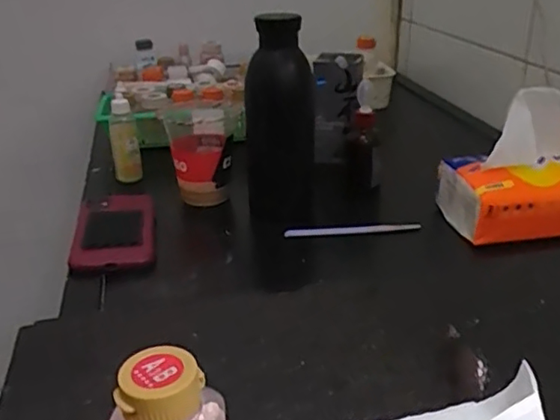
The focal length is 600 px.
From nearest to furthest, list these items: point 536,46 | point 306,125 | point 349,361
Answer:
point 349,361, point 306,125, point 536,46

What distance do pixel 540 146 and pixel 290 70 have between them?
0.256 m

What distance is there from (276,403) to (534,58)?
2.186 ft

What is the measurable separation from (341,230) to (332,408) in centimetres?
33.0

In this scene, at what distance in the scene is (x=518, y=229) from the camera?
0.577m

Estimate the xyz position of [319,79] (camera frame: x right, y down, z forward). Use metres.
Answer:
(0.048, -0.158, 0.725)

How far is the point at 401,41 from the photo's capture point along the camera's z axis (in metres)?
1.256

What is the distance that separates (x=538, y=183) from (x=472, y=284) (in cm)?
20.0

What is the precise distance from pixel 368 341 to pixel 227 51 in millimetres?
863

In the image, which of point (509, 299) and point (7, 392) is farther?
point (509, 299)

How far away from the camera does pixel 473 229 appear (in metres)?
0.588

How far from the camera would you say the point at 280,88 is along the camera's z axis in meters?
0.597

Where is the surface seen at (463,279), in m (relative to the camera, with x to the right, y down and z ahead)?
(0.134, 0.051, 0.435)

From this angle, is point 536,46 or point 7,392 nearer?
point 7,392

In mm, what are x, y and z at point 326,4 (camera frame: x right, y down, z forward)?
(83, -361, 1056)

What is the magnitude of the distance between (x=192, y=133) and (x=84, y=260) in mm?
195

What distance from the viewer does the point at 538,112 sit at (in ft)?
1.894

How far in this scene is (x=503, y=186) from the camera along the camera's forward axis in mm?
570

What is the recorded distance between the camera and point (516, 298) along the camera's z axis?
1.329 ft

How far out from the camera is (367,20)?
1.154 meters

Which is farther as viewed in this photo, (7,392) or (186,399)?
(7,392)

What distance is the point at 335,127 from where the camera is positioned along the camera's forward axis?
0.754 metres

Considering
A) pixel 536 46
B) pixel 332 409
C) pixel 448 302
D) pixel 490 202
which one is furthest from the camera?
pixel 536 46
